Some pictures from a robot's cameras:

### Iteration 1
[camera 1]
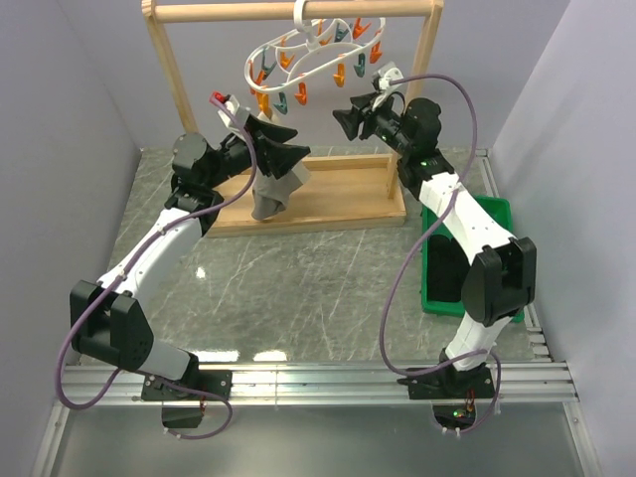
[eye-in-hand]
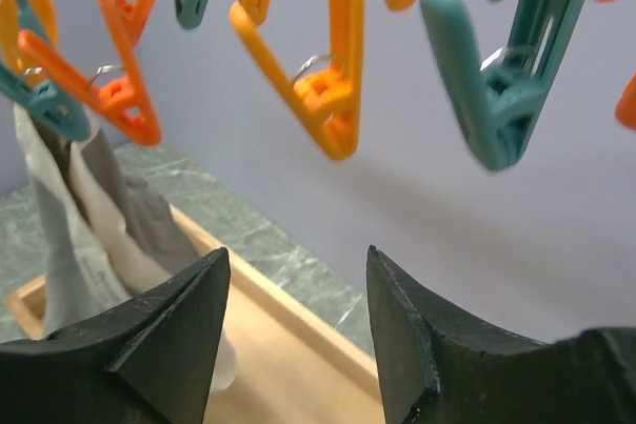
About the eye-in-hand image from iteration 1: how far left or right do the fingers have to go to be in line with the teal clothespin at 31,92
Left: 0.113 m
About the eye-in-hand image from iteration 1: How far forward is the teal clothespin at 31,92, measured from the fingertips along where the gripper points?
0.065 m

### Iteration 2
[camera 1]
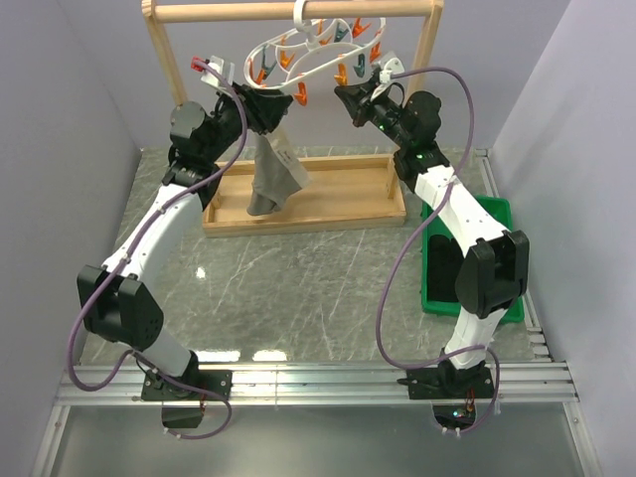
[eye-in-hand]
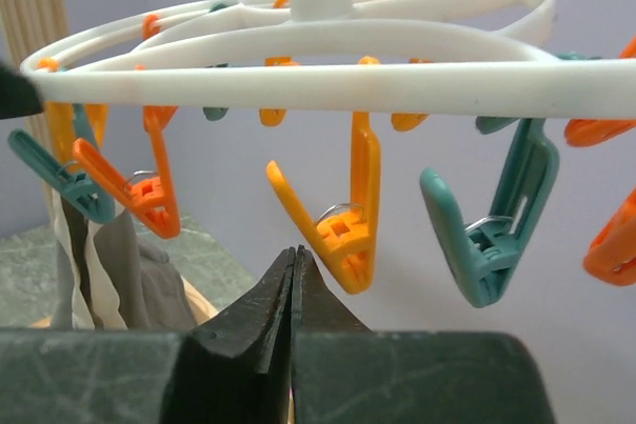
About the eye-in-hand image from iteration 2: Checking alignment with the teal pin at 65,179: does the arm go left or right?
Left
